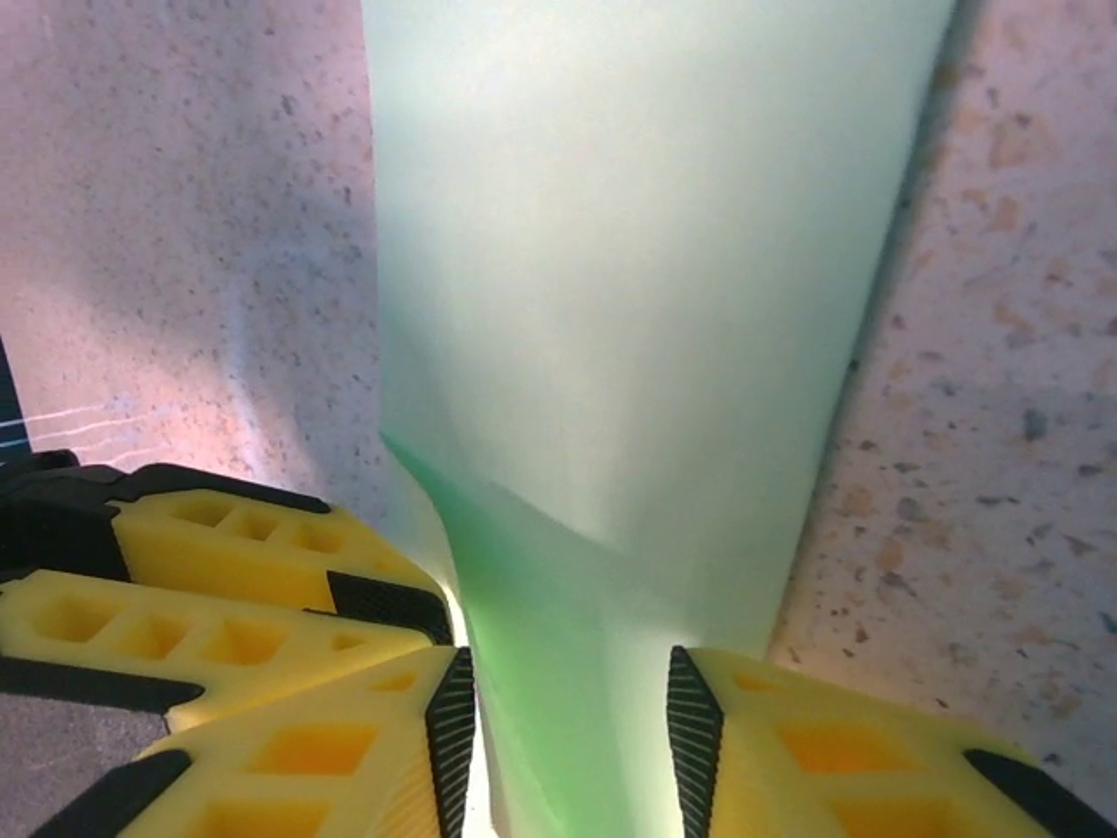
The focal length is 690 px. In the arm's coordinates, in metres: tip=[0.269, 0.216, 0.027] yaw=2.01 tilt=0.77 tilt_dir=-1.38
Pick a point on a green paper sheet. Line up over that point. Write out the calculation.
Green paper sheet: pixel (637, 196)
Going straight down, the gripper lands at: (666, 614)
Error right in the picture ≈ -0.007 m
Error up in the picture ≈ 0.063 m
Picture right, in the arm's axes = (cos(yaw), sin(yaw)) = (cos(2.01), sin(2.01)) = (-0.425, 0.905)
Picture up, in the arm's axes = (-sin(yaw), cos(yaw)) = (-0.905, -0.425)
Move = error right · picture right + error up · picture up = -0.007 · (-0.425, 0.905) + 0.063 · (-0.905, -0.425) = (-0.054, -0.033) m
Goal = tip + move = (0.269, 0.216) + (-0.054, -0.033) = (0.215, 0.183) m
Distance to move = √((-0.054)² + (-0.033)²) = 0.063 m
Lined up already (within 0.02 m)? 0.063 ≥ 0.02, so no
